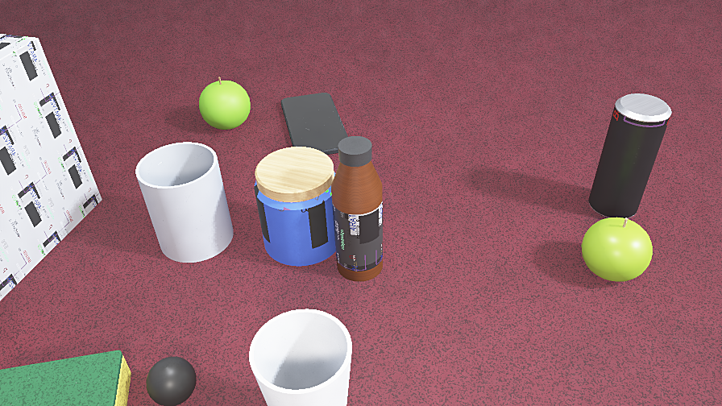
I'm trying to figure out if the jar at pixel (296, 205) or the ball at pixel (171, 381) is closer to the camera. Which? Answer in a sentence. The closer one is the ball.
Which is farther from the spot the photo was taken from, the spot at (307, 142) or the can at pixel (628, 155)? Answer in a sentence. I'd go with the spot at (307, 142).
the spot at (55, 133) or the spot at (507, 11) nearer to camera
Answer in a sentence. I'd say the spot at (55, 133).
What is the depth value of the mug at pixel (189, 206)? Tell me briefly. 577 mm, roughly.
